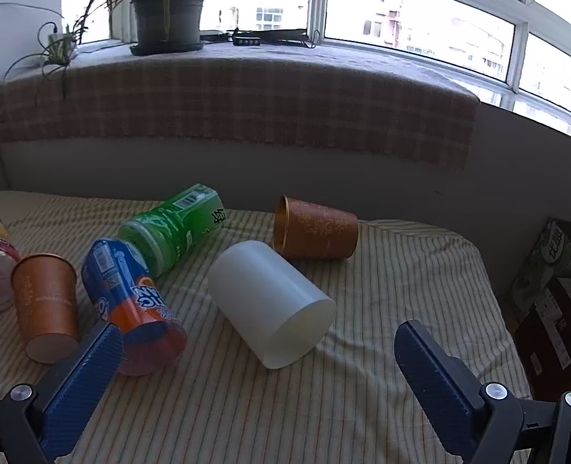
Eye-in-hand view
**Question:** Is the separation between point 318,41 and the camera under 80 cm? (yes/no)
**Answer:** no

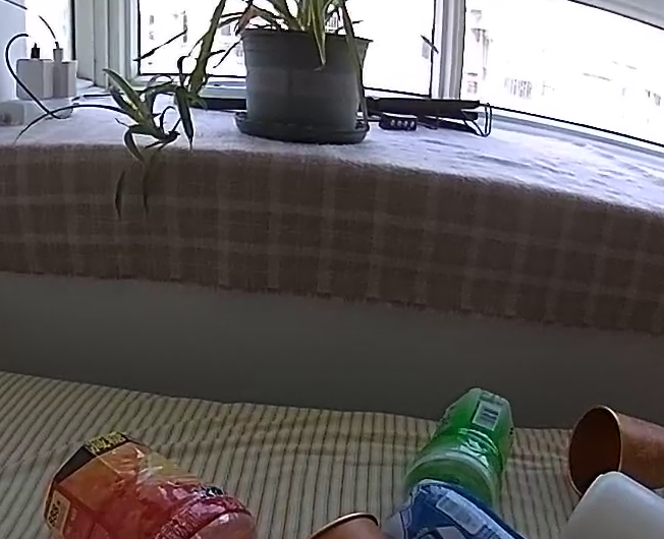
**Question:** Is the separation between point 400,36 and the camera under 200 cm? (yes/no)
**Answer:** yes

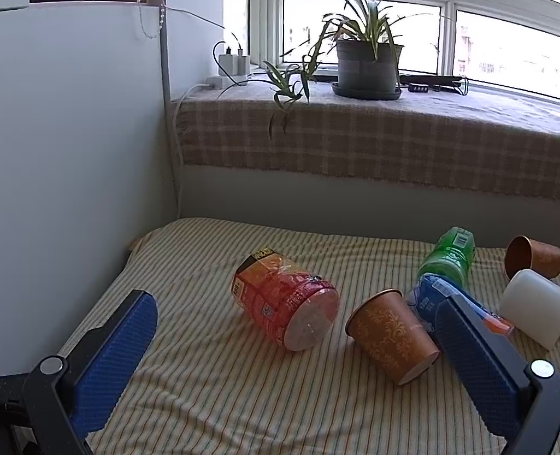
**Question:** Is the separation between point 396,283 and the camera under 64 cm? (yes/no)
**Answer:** yes

